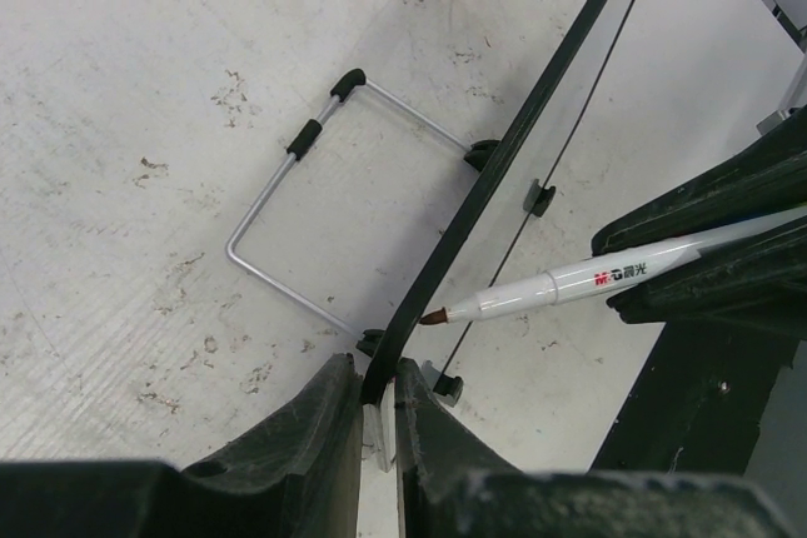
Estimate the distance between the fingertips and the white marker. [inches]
Approximately 2.6 inches.
